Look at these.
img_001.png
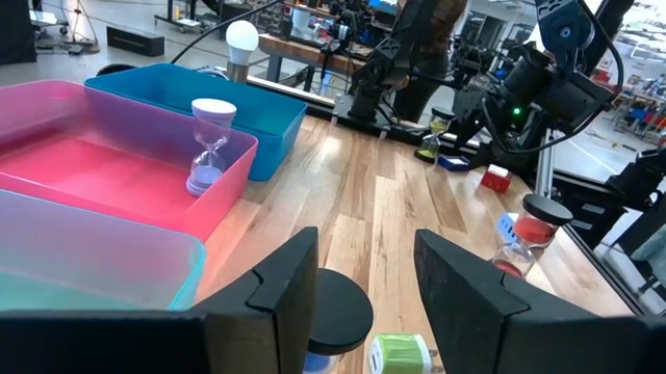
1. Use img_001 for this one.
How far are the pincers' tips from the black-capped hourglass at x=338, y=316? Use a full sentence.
Measured from the fingertips, the black-capped hourglass at x=338, y=316 is 5.9 centimeters away.
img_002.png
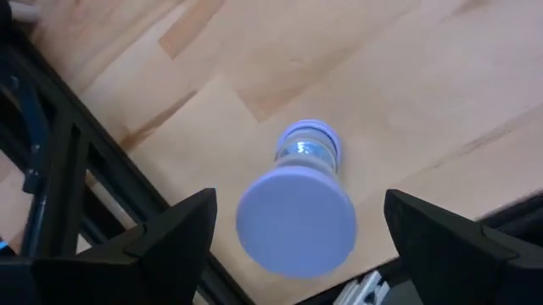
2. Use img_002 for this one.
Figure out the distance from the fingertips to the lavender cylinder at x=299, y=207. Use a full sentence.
The straight-line distance between the gripper tips and the lavender cylinder at x=299, y=207 is 1.4 centimeters.
